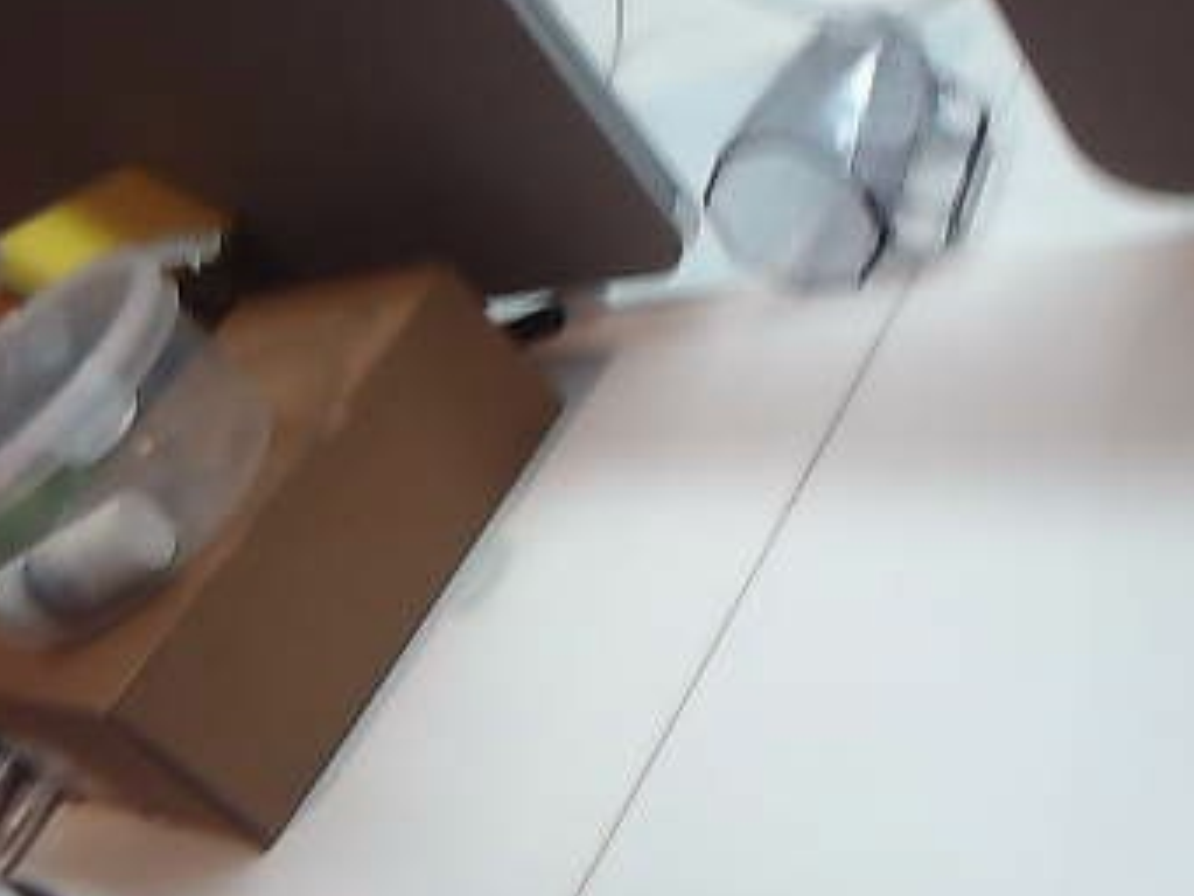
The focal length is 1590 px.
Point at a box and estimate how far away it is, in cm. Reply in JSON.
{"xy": [204, 712], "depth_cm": 61.1}
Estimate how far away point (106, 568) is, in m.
0.623
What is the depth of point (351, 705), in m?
0.659
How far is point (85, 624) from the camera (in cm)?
63.6
